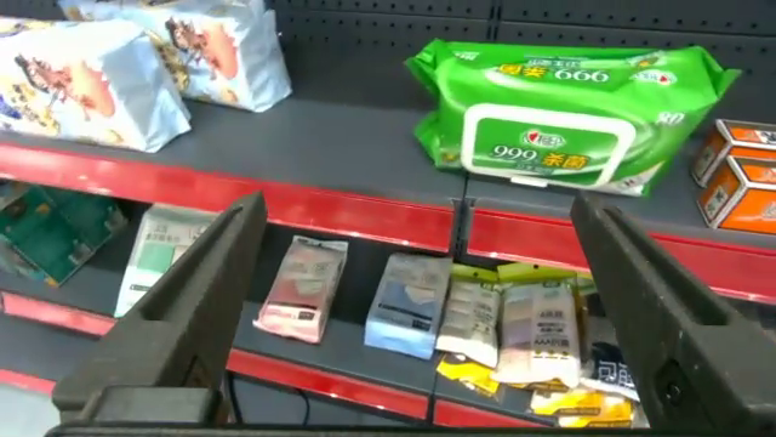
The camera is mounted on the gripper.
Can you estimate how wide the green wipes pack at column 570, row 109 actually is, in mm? Approximately 106 mm.
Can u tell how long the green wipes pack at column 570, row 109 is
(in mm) Probably 203 mm.
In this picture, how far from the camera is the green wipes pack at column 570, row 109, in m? 0.275 m from the camera.
